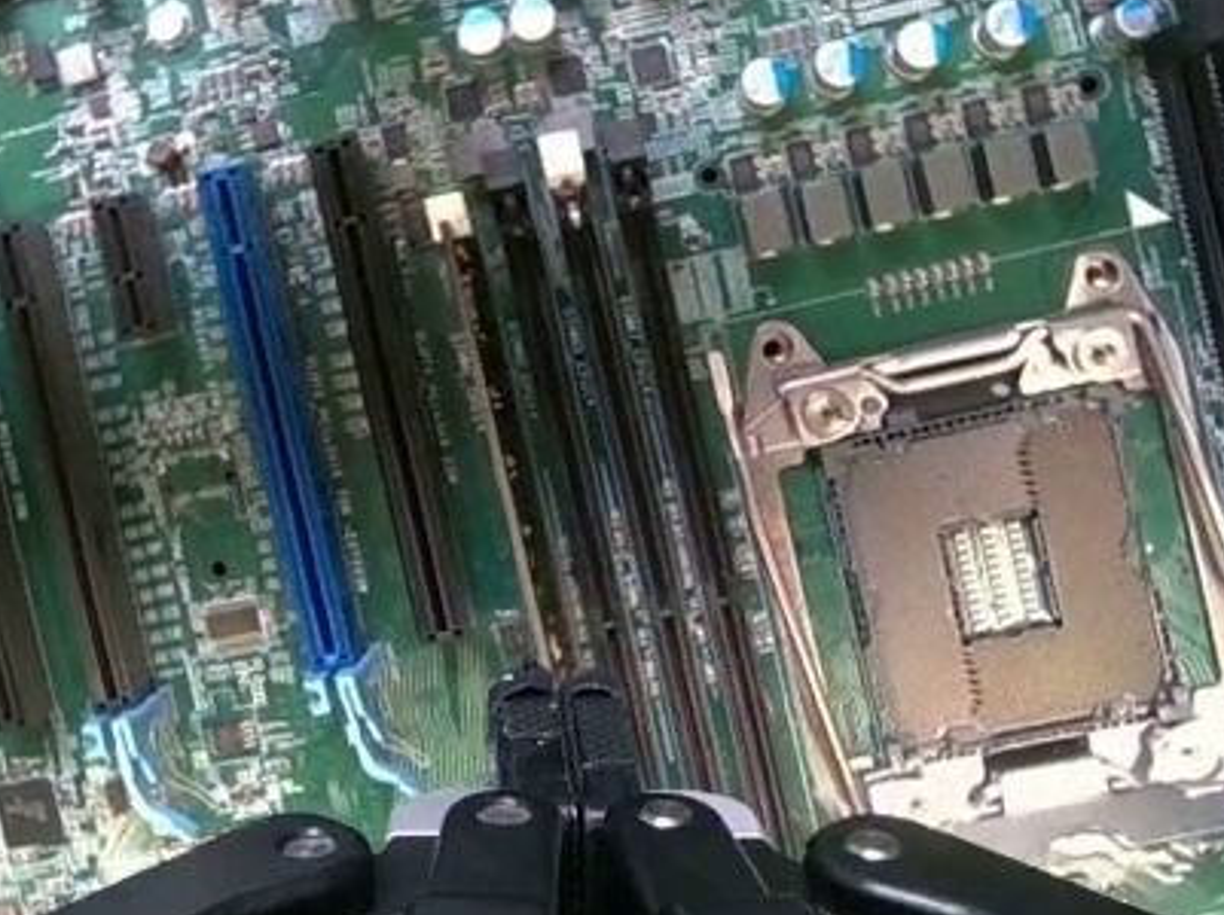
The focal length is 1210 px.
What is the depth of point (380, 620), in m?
0.218
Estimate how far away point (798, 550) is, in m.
0.209
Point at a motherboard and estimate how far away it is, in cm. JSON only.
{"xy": [657, 257], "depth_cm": 20.6}
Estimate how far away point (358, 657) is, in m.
0.210
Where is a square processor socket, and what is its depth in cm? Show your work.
Position in the image: (1008, 623)
Edges: (967, 424), (1034, 740)
Apparent size = sqrt((1034 - 967)^2 + (740 - 424)^2) = 323 px
Real size ≈ 5.6 cm
Depth = focal length * real size / apparent size = 1210 * 5.6 / 323 = 21.0 cm
